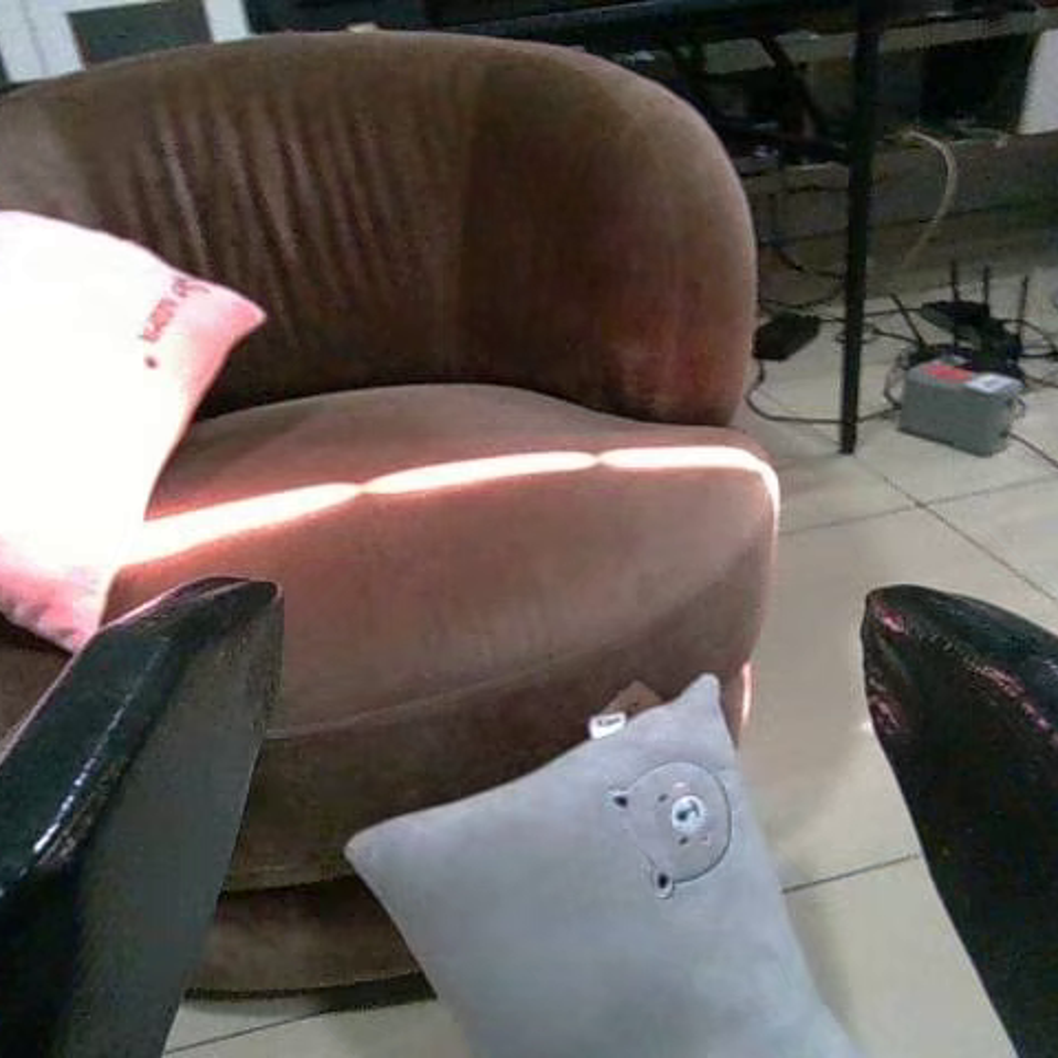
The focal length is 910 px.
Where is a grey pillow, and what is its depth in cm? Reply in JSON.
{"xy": [618, 915], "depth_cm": 53.4}
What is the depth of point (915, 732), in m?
0.092
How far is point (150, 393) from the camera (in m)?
0.699
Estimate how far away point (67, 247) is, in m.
0.745
